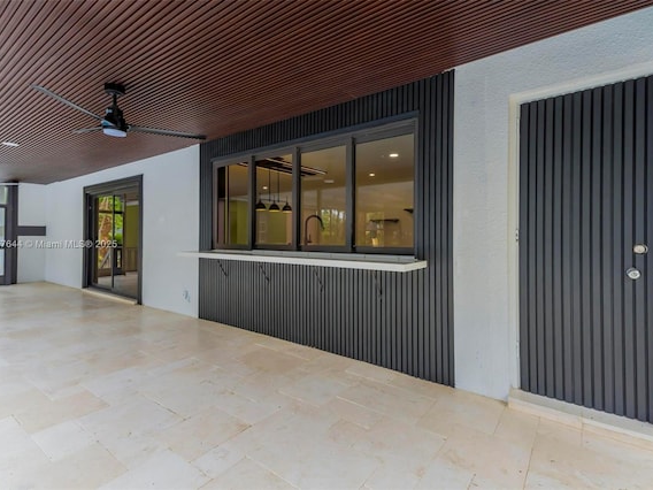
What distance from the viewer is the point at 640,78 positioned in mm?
2188

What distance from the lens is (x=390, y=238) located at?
11.2 feet

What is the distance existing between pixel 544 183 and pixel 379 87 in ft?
5.42

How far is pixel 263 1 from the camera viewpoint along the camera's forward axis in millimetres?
2101

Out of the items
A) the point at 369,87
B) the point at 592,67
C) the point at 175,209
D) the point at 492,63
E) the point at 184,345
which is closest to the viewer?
the point at 592,67

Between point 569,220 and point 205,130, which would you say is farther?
point 205,130

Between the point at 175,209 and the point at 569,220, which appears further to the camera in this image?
the point at 175,209

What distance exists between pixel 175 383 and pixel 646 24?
13.8 ft

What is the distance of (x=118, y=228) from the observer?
867 centimetres

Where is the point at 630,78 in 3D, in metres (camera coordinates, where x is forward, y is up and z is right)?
(2.22, 1.07, 1.96)

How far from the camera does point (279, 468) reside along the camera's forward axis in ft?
6.31

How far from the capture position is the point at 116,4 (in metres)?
2.14

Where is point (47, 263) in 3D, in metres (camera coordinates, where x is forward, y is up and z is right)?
(9.60, -0.50, -7.35)

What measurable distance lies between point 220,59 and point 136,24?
60cm

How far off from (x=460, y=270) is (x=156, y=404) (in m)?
2.55

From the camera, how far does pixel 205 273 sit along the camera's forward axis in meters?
5.23

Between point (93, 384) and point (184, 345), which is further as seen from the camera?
point (184, 345)

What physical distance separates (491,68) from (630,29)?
835 mm

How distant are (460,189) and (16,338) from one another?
5257 mm

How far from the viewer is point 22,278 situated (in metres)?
9.28

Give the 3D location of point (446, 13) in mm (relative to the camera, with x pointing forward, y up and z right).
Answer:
(2158, 1427, 742)

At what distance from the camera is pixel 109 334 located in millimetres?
4555

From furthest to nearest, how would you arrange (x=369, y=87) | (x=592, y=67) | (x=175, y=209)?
1. (x=175, y=209)
2. (x=369, y=87)
3. (x=592, y=67)
